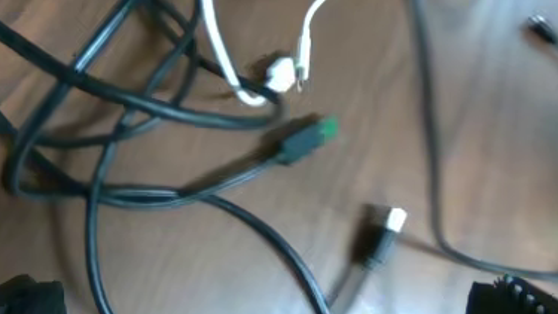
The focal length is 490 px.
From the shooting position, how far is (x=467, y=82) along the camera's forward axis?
32.2cm

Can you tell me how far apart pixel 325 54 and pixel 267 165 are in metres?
0.080

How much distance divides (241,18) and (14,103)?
122mm

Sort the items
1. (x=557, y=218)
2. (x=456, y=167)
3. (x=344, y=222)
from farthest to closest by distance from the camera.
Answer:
(x=557, y=218), (x=456, y=167), (x=344, y=222)

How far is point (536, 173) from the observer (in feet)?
1.071

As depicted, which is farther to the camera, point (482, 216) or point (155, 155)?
point (482, 216)

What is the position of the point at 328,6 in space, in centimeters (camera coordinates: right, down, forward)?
(3.0, -9.1, 28.9)

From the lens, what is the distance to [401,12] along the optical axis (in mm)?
314

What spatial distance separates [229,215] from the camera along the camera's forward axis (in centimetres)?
23.2

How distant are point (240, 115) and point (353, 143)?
0.221 feet

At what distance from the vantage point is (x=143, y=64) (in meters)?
0.233

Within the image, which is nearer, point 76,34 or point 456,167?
point 76,34

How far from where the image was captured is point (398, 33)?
308mm

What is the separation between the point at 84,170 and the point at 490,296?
170 mm

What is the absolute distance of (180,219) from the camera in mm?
222

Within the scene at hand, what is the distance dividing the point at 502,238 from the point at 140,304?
8.50 inches

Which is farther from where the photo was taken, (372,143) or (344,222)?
(372,143)

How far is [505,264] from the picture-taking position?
0.967ft

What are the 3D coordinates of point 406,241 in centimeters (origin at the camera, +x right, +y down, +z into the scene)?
(7.0, 4.6, 26.9)

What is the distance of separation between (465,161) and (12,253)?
25.0 cm

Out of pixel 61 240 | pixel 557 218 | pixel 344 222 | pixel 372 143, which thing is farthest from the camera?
pixel 557 218

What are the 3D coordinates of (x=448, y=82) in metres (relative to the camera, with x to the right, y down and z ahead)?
(0.110, -0.049, 0.315)

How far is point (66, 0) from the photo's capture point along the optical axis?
8.85 inches
